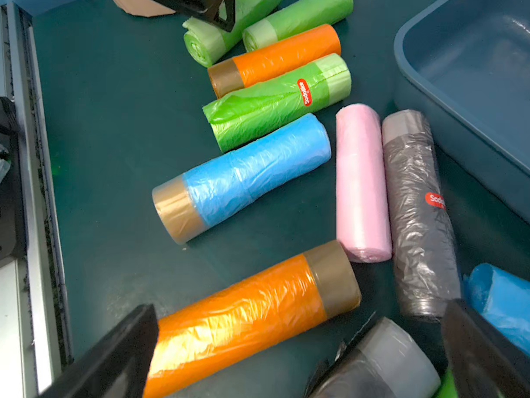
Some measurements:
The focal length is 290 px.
Which way should the end effector shift to line up with the orange roll @ (260,65), left or right? Reply in plain English.
Aligning the TCP with the orange roll @ (260,65) requires a shift to the left.

I need to line up with the grey roll @ (428,279). How far sideways? Answer in mm. Reply in plain English.
The left/right gap between the gripper fingers and the grey roll @ (428,279) measures 89 mm to the right.

Estimate how far the bright green roll @ (257,109) sits to the left or right of the gripper tips. Answer in mm. Reply in plain English.
To line the gripper up with the bright green roll @ (257,109), it needs to move 34 mm to the left.

